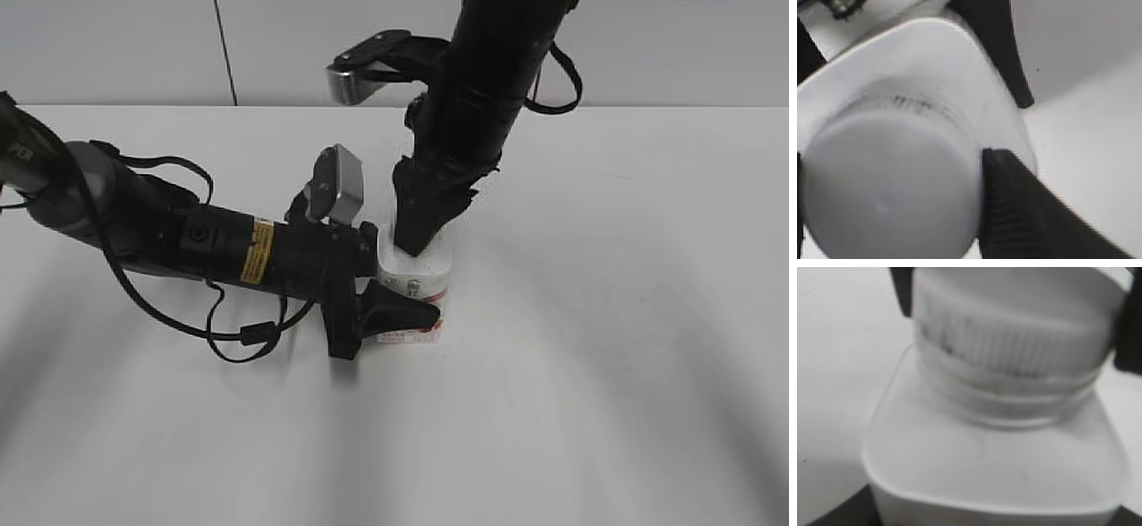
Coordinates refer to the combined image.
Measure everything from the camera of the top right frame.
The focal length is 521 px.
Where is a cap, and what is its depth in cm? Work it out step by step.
Position in the image: (889, 203)
Opposite edges: (802, 188), (980, 188)
Size in pixels = 980 - 802 = 178 px
True size ≈ 3.4 cm
Distance from the camera = focal length * true size / size in pixels = 521 * 3.4 / 178 = 10.0 cm
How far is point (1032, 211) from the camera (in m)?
0.090
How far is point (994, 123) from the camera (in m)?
0.118
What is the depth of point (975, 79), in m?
0.119
